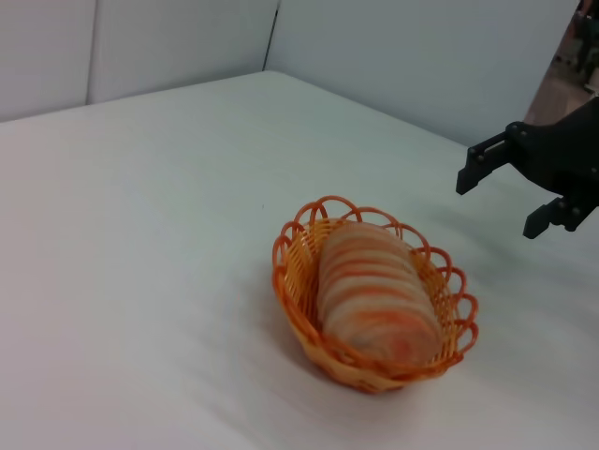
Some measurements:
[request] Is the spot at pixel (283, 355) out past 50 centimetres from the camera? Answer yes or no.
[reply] no
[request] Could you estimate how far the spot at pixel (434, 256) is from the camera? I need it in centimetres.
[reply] About 46.8 centimetres from the camera.
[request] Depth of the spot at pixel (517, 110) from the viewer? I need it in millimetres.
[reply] Somewhere near 757 millimetres.
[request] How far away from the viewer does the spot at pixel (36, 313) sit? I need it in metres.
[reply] Maybe 0.304 metres.
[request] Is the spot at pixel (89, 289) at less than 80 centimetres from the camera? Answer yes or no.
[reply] yes
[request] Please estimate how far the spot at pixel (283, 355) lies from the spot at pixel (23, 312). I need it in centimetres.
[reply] Estimated: 14.1 centimetres.
